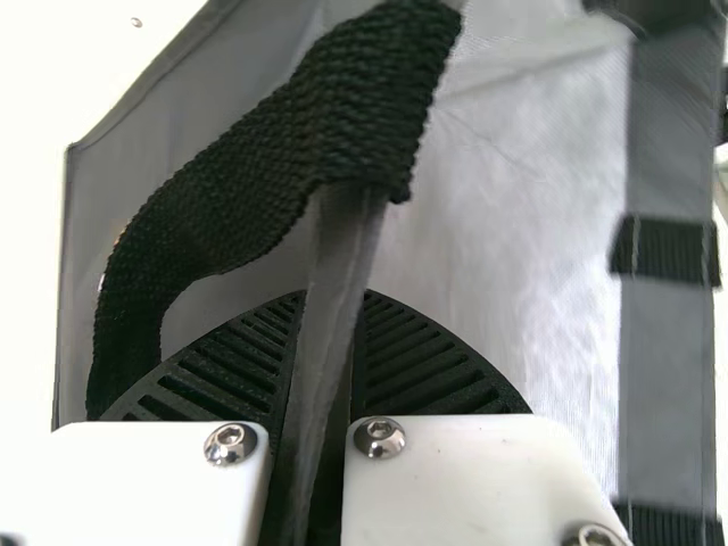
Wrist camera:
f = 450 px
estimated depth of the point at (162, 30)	582 mm
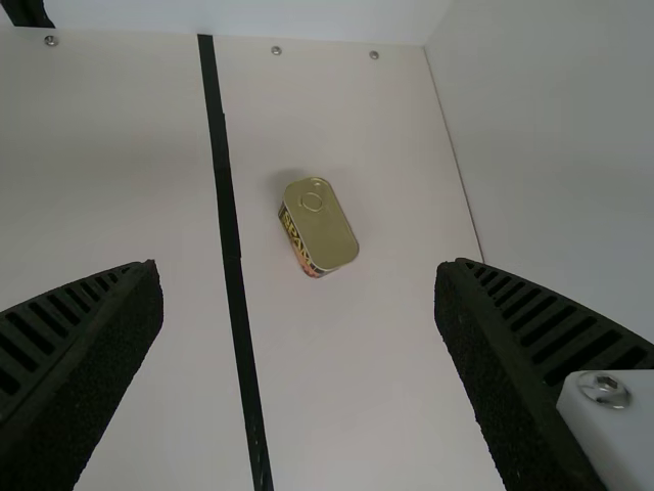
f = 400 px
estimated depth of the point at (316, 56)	537 mm
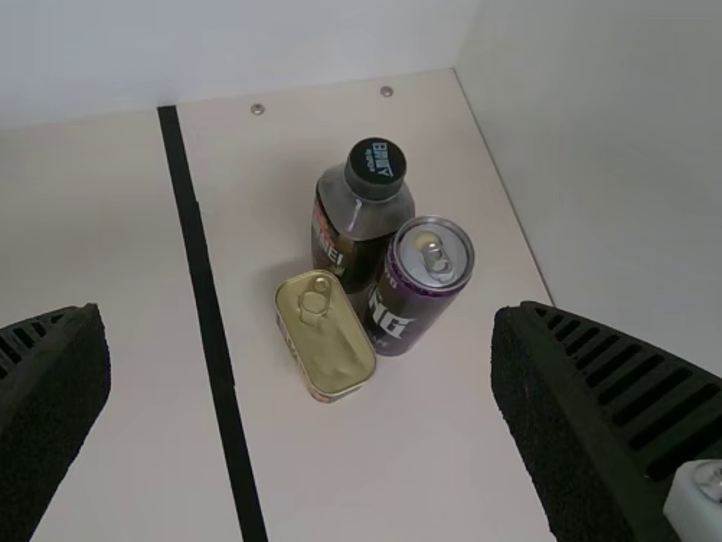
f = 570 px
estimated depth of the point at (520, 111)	536 mm
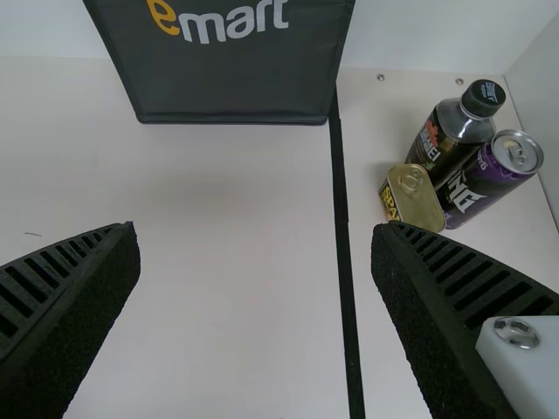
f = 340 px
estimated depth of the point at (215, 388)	378 mm
